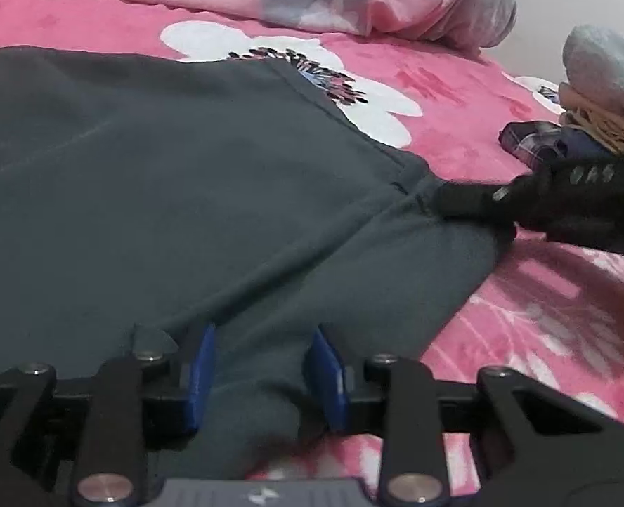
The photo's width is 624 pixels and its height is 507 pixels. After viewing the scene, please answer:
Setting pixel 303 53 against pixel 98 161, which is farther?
pixel 303 53

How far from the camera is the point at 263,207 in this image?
0.225 metres

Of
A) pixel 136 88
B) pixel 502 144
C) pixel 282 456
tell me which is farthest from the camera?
pixel 502 144

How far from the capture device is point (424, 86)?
0.552 meters

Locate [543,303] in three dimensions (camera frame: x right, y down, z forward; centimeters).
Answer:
(11.6, 2.6, 24.6)

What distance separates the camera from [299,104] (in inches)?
13.39

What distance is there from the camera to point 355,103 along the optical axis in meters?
0.408

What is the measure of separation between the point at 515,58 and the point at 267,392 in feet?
5.594

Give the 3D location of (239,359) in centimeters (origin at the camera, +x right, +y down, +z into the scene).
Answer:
(-2.1, 3.1, 15.2)

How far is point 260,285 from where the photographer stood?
0.580 ft

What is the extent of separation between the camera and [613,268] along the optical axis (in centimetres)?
30.5

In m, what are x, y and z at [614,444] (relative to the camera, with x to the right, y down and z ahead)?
(0.047, 0.030, 0.068)

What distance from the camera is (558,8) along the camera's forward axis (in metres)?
1.397

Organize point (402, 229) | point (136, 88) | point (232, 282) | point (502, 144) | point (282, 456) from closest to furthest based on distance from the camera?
point (282, 456)
point (232, 282)
point (402, 229)
point (136, 88)
point (502, 144)

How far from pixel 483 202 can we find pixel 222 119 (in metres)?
0.148

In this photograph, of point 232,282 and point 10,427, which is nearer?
point 10,427

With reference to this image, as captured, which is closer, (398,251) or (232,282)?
(232,282)

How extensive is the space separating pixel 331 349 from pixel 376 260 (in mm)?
89

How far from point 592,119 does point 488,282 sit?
9.09 inches

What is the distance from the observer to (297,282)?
0.623 ft

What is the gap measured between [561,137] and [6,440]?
1.470 ft

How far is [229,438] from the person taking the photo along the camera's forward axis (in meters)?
0.129

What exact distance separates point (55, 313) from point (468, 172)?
0.298 meters
